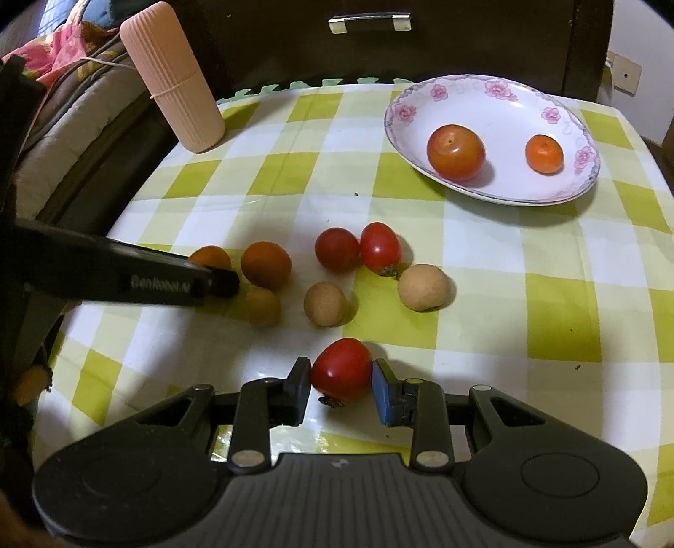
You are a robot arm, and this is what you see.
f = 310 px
The spot at pixel (379, 296) sits 19 cm from the camera.
The spot at pixel (529, 208) sits 20 cm from the camera.
The spot at pixel (161, 219) sits 27 cm from the camera.
The spot at pixel (604, 261) sits 16 cm from the camera.
The spot at pixel (282, 330) sits 19 cm from the camera.
The spot at pixel (381, 323) sits 19 cm from the camera.
The distance between the camera and the spot at pixel (447, 84) comes out to 24 cm.
The distance separating the spot at pixel (282, 330) and the spot at pixel (161, 219) is roughly 19 cm.
